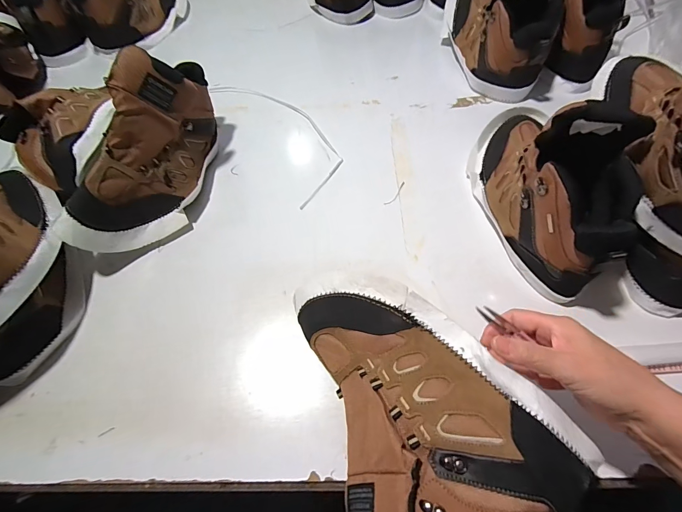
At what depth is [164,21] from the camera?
0.78m

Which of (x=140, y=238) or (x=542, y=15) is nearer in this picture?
(x=140, y=238)

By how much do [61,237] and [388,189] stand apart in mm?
423

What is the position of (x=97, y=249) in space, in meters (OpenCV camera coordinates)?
(-0.311, -0.009, 0.433)

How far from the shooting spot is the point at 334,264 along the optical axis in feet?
1.46

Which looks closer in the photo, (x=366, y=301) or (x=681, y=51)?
(x=366, y=301)

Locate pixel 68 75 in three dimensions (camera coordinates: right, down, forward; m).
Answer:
(-0.588, -0.389, 0.731)

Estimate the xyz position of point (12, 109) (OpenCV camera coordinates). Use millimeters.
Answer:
(-456, -204, 471)

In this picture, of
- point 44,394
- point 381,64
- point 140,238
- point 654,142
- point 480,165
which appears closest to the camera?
point 654,142

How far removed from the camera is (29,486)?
1.131 feet

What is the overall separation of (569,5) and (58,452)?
908mm

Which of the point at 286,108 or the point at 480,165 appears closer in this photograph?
the point at 480,165

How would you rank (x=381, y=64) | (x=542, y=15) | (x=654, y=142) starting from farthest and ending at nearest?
(x=381, y=64), (x=542, y=15), (x=654, y=142)

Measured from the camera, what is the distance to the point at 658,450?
0.24 metres

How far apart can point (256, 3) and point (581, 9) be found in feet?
2.40

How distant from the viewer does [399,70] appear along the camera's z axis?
2.203 feet

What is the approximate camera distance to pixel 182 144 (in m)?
0.48

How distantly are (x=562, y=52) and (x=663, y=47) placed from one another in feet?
0.62

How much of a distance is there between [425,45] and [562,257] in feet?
1.91

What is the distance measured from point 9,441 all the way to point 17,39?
756mm

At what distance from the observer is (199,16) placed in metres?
0.83

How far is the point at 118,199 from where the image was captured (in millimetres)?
442

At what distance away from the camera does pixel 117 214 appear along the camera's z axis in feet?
1.45
